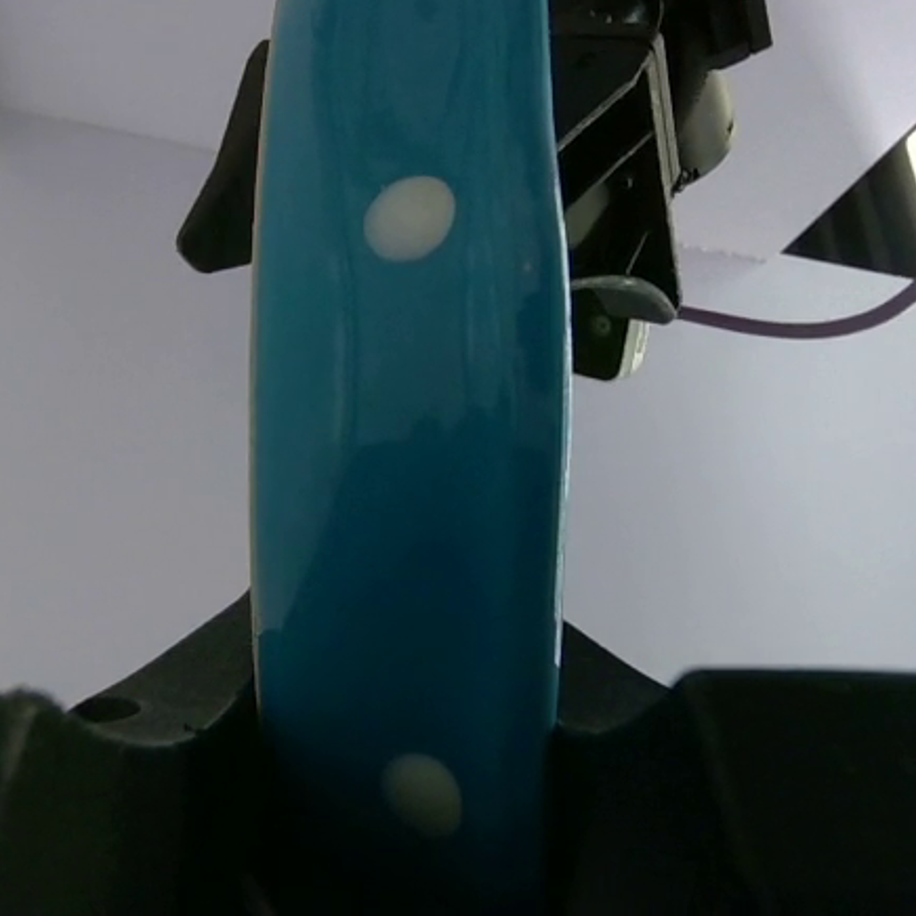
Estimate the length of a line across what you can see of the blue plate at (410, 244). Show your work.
Real span ~ 2.8 cm
Opposite edges: (253, 410), (568, 410)
Apparent span = 568 - 253 = 315 px
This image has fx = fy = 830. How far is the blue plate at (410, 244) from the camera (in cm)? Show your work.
Depth = focal length * real span / apparent span = 830 * 2.8 / 315 = 7.4 cm
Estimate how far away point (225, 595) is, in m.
0.697
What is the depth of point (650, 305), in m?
0.254
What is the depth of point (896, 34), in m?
0.707
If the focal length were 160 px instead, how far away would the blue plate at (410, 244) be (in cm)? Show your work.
Depth = focal length * real span / apparent span = 160 * 2.8 / 315 = 1.4 cm
